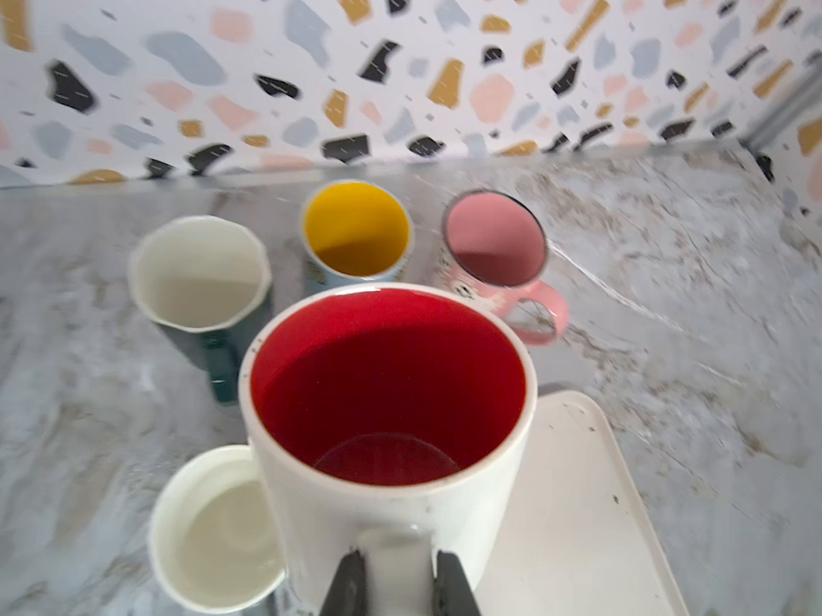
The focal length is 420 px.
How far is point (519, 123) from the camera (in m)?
0.529
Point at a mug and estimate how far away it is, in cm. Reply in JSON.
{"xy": [198, 265], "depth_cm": 30.1}
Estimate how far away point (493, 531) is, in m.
0.123
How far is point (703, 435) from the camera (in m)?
0.434
